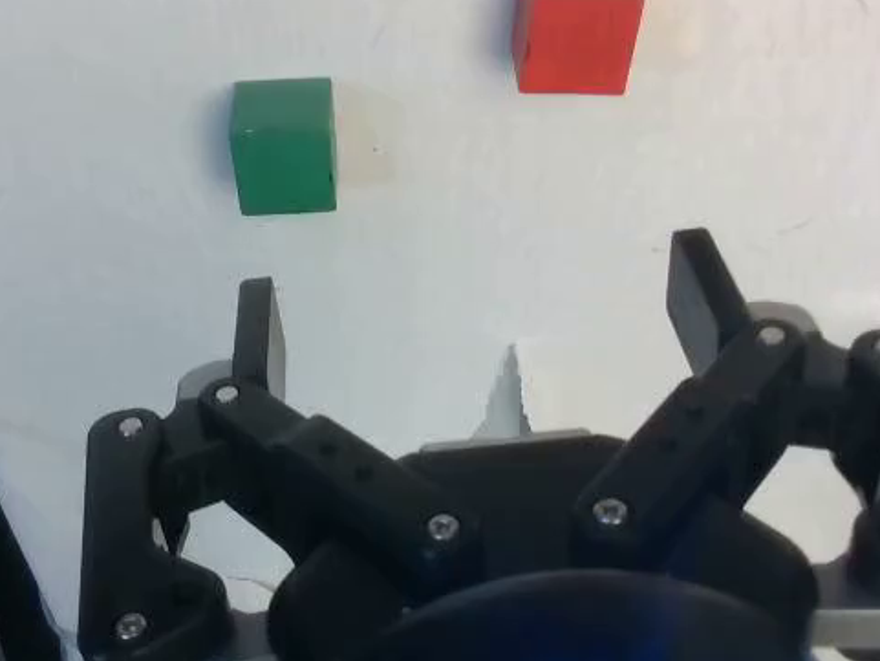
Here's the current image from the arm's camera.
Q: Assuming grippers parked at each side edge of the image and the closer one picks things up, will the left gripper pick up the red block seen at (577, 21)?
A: no
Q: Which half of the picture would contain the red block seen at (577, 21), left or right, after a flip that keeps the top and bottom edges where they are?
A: left
